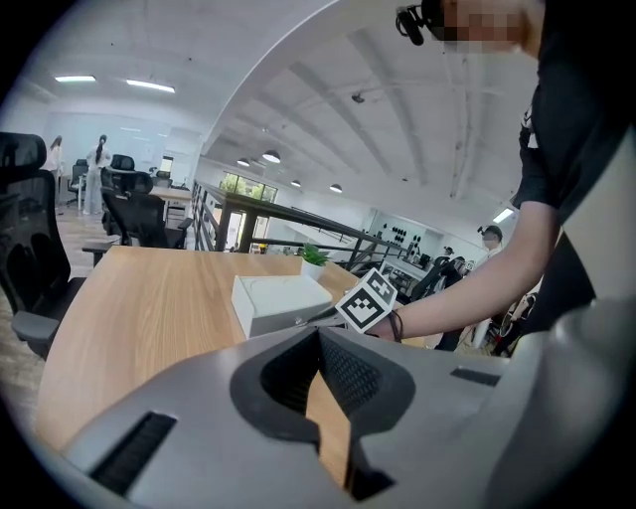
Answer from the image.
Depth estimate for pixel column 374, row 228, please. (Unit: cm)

I'd say 583.5 cm.

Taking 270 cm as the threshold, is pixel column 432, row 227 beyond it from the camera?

yes

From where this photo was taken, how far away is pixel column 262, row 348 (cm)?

I'd estimate 7.2 cm.

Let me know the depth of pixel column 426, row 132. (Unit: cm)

230.2 cm, roughly.

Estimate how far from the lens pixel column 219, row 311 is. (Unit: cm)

It's roughly 32.2 cm from the lens.

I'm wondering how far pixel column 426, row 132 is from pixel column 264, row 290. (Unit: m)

I'd say 4.189 m.

